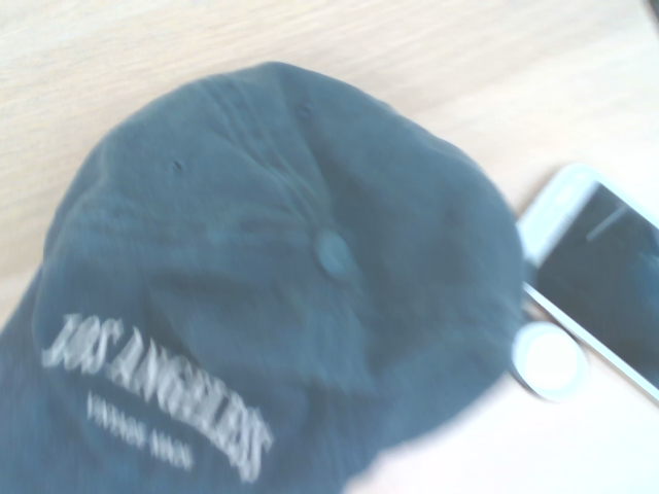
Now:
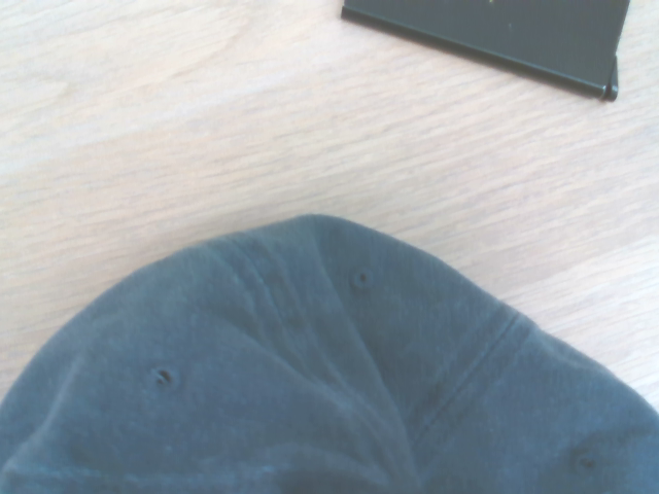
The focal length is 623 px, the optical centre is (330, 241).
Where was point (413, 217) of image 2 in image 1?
[347, 65]
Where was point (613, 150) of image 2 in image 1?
[486, 17]
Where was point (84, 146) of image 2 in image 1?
[120, 19]
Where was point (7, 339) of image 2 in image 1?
[75, 148]
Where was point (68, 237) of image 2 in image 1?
[112, 81]
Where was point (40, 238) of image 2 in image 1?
[93, 81]
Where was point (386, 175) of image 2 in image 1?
[328, 36]
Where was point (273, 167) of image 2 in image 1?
[249, 32]
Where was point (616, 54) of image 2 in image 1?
out of view
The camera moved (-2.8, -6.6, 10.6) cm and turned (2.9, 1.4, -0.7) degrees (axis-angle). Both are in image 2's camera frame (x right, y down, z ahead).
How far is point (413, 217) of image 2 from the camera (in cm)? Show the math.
In image 1: (347, 65)
Lens distortion: small
Corrected for the turn = (347, 65) rotated by (-2.9, -1.4, 0.7) degrees = (334, 99)
Parallax in y = 99 - 217 = -118 px
Pixels from centre = 99 - 241 = -142 px
Depth = (focal length × move down - pixels from centre × move ahead) / parallax = (623 × (-6.6) - (-142) × 10.6) / (-118) = (-4111.8 - (-1505.2)) / (-118) = -2606.6 / (-118) = 22.1 cm
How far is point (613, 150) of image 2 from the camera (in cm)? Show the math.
In image 1: (486, 17)
Lens distortion: small
Corrected for the turn = (486, 17) rotated by (-2.9, -1.4, 0.7) degrees = (470, 55)
Parallax in x = 470 - 613 = -143 px
Pixels from centre = 470 - 330 = 140 px
Depth = (focal length × move right - pixels from centre × move ahead) / parallax = (623 × (-2.8) - 140 × 10.6) / (-143) = (-1744.4 - 1484) / (-143) = -3228.4 / (-143) = 22.6 cm
